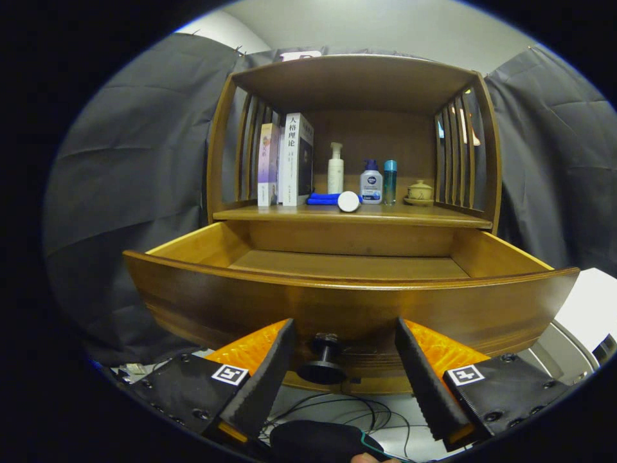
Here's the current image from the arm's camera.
Find the depth of the white pump bottle at (335, 168). Tell me briefly.
Approximately 55.1 cm.
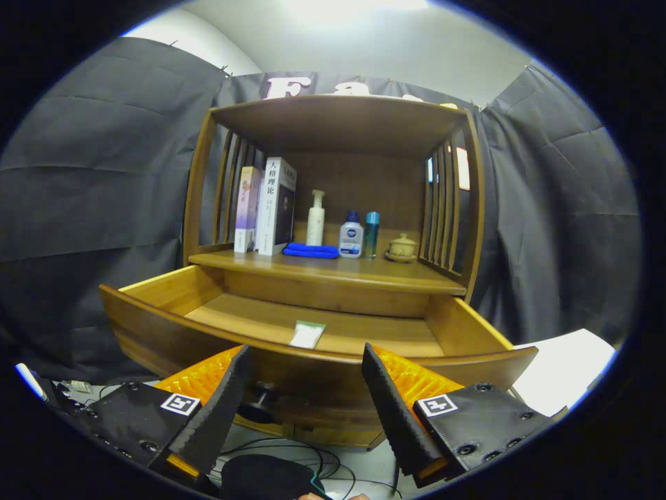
Find the depth of the slim teal bottle at (371, 233). Tell me briefly.
Approximately 59.9 cm.
